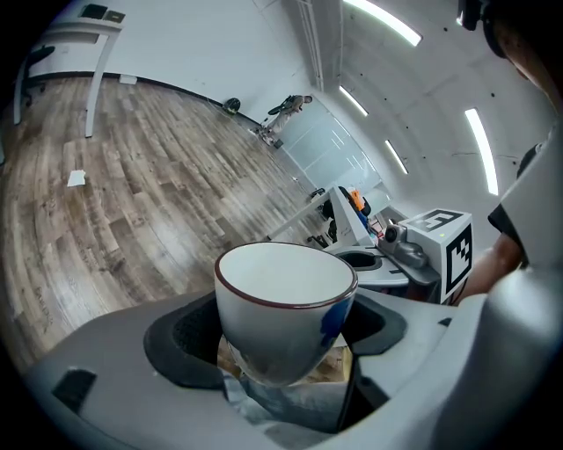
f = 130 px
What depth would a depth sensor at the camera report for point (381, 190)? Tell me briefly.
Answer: The camera sees point (381, 190) at a depth of 4.54 meters.
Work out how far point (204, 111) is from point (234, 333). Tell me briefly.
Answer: The distance of point (204, 111) from point (234, 333) is about 3.02 meters.
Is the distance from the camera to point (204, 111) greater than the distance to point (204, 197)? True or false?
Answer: true
